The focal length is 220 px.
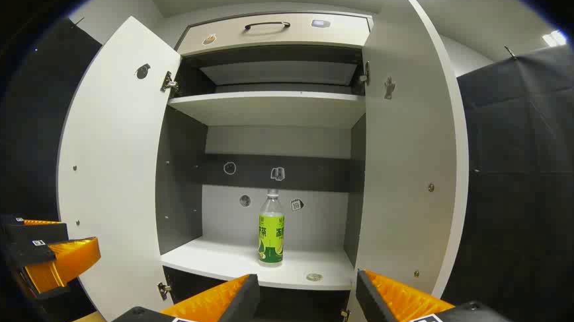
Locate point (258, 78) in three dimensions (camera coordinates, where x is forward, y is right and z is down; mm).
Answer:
(677, -102, -325)

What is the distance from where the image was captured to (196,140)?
25.90 inches

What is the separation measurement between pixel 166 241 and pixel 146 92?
0.43 meters

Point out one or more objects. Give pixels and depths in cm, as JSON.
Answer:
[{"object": "bottle", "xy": [270, 229], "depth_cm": 49.1}]

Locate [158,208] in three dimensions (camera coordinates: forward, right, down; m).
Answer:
(0.449, -0.326, 0.126)

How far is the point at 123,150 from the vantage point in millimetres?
329

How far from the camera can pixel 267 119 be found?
0.64 meters

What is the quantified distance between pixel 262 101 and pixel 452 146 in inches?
16.69

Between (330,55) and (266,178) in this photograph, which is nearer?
(330,55)

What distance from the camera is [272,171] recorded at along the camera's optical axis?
0.72 metres

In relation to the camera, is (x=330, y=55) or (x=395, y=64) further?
(x=330, y=55)

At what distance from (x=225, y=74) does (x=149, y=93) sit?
0.32 meters

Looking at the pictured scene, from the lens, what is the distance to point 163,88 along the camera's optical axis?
0.43 meters

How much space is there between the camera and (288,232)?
69.1cm

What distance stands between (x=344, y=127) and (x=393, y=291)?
0.63 m

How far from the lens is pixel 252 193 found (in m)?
0.71

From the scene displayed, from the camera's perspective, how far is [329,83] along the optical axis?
68.8 centimetres

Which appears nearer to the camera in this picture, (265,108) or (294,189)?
(265,108)
